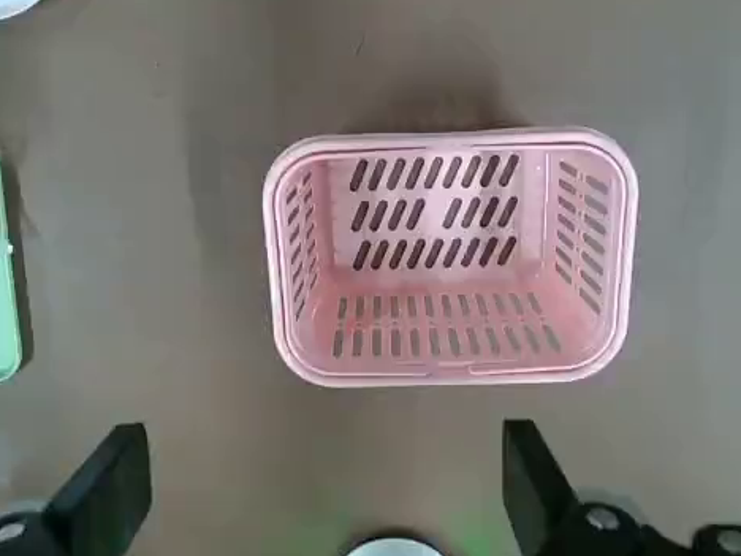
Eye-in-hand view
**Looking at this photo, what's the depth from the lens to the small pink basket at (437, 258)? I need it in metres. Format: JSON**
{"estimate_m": 0.619}

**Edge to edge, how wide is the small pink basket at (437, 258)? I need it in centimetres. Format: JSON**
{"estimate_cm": 27.3}

